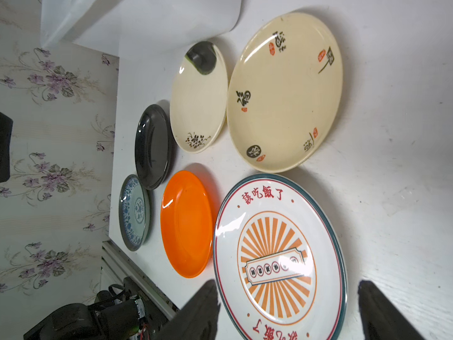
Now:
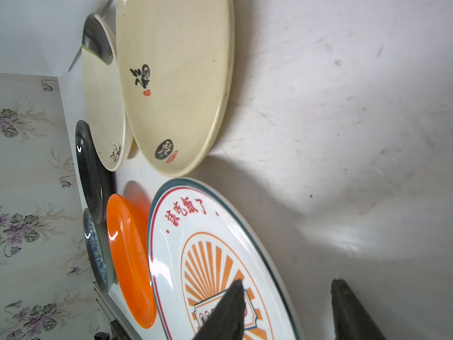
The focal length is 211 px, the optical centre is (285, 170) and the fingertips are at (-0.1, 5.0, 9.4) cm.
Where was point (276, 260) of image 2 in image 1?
[337, 233]
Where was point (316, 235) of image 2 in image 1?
[359, 223]
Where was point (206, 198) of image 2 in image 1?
[289, 189]
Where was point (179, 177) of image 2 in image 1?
[271, 173]
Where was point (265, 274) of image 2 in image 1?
[325, 242]
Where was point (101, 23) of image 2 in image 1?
[216, 52]
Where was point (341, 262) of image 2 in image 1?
[371, 239]
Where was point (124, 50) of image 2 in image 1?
[237, 78]
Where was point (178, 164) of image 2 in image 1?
[269, 164]
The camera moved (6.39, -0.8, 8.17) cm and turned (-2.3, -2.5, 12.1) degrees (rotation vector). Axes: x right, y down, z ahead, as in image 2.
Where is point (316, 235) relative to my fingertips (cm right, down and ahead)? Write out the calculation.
Match in image 1: (359, 223)
Lens distortion: small
Corrected for the turn = (359, 223) rotated by (2.3, 2.5, -12.1) degrees = (378, 197)
Shift in x = 378 - 316 = 62 px
Pixels from centre = 378 - 285 = 93 px
Depth = (focal length * move right - pixels from centre * move ahead) / shift = (211 * 6.39 - 93 * 8.17) / 62 = (1348.29 - 759.81) / 62 = 588.48 / 62 = 9.5 cm
Right of the camera = (x - centre x) * depth / focal length = (316 - 285) * 9.5 / 211 = 1.4 cm
Down from the camera = (y - centre y) * depth / focal length = (235 - 170) * 9.5 / 211 = 2.9 cm
Offset = (right, down, depth) - fingertips = (1.4, 2.9, 9.5) - (-0.1, 5.0, 9.4) = (1.5, -2.1, 0.1) cm
If I closed now, would that point be between the fingertips? no
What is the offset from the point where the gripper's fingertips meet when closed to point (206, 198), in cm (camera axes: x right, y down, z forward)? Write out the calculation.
Match in image 1: (289, 189)
Lens distortion: small
Corrected for the turn = (289, 189) rotated by (2.3, 2.5, -12.1) degrees = (301, 178)
Shift in x = 301 - 206 = 95 px
Pixels from centre = 301 - 285 = 16 px
Depth = (focal length * move right - pixels from centre * move ahead) / shift = (211 * 6.39 - 16 * 8.17) / 95 = (1348.29 - 130.72) / 95 = 1217.57 / 95 = 12.8 cm
Right of the camera = (x - centre x) * depth / focal length = (206 - 285) * 12.8 / 211 = -4.8 cm
Down from the camera = (y - centre y) * depth / focal length = (198 - 170) * 12.8 / 211 = 1.7 cm
Offset = (right, down, depth) - fingertips = (-4.8, 1.7, 12.8) - (-0.1, 5.0, 9.4) = (-4.7, -3.3, 3.4) cm
If I closed now, would that point be between the fingertips? no
